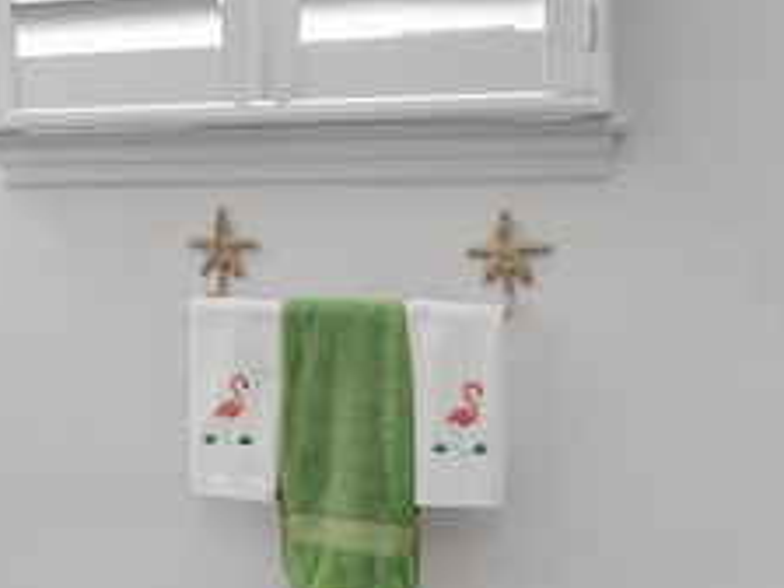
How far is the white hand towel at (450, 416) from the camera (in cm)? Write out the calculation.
Endpoints: (455, 302), (458, 509)
Real size ≈ 25.7 cm
Apparent size = √((458 - 455)² + (509 - 302)²) = 207 px
Focal length ≈ 1140 px
Depth = focal length · real size / apparent size = 1140 · 25.7 / 207 = 141.5 cm
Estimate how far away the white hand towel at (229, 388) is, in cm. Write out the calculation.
Endpoints: (234, 297), (234, 501)
Real size ≈ 27.1 cm
Apparent size = 501 - 297 = 204 px
Depth = focal length · real size / apparent size = 1140 · 27.1 / 204 = 151.4 cm
